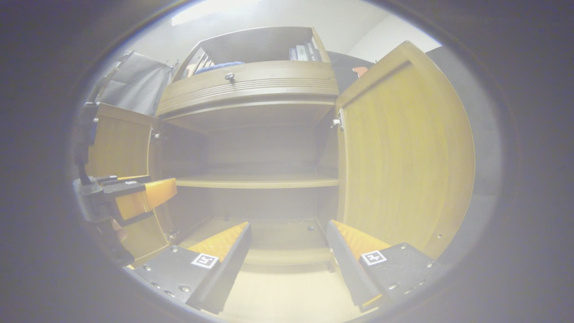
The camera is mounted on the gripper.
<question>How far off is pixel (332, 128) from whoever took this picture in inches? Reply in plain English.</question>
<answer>I'd estimate 14.0 inches.</answer>
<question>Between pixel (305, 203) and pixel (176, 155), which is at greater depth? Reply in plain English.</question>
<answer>The more distant is pixel (305, 203).</answer>
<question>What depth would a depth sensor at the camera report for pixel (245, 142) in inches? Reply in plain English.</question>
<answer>Somewhere near 23.4 inches.</answer>
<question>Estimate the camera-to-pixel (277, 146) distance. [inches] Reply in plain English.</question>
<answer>It's roughly 23.8 inches from the lens.</answer>
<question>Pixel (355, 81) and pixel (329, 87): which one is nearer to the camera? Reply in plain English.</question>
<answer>Pixel (355, 81) is nearer the lens.</answer>
